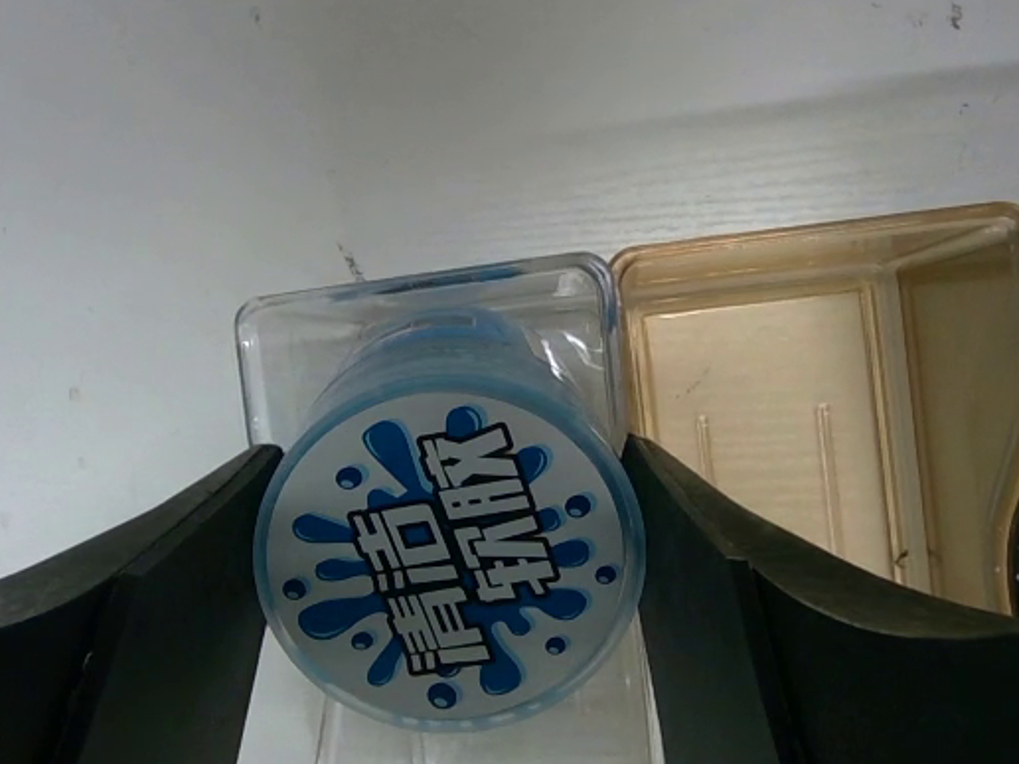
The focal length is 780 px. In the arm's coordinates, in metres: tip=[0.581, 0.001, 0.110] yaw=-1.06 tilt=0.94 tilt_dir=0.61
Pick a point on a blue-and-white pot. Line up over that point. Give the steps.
Blue-and-white pot: at (447, 551)
Spot straight below the gripper: (456, 459)
Offset right in the image: about 0.004 m
Offset up in the image: about -0.011 m
Image right, in the arm's axes = (cos(yaw), sin(yaw)) = (cos(-1.06), sin(-1.06)) = (0.489, -0.872)
Image up, in the arm's axes = (-sin(yaw), cos(yaw)) = (0.872, 0.489)
Move = offset right * image right + offset up * image up = 0.004 * (0.489, -0.872) + (-0.011) * (0.872, 0.489) = (-0.008, -0.009) m
New position = tip + move = (0.581, 0.001) + (-0.008, -0.009) = (0.573, -0.008) m
Length of the move = sqrt((-0.008)^2 + (-0.009)^2) = 0.012 m
Already lined up (within 0.02 m)? 0.012 < 0.02, so yes
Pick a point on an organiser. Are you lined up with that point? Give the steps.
Organiser: at (1014, 413)
Spot straight below the gripper: (456, 459)
Offset right in the image: about 0.109 m
Offset up in the image: about 0.006 m
Image right, in the arm's axes = (cos(yaw), sin(yaw)) = (cos(-1.06), sin(-1.06)) = (0.489, -0.872)
Image up, in the arm's axes = (-sin(yaw), cos(yaw)) = (0.872, 0.489)
Move = offset right * image right + offset up * image up = 0.109 * (0.489, -0.872) + 0.006 * (0.872, 0.489) = (0.059, -0.092) m
New position = tip + move = (0.581, 0.001) + (0.059, -0.092) = (0.640, -0.091) m
Length of the move = sqrt(0.059^2 + (-0.092)^2) = 0.109 m
Lined up (within 0.02 m)? 0.109 >= 0.02, so no
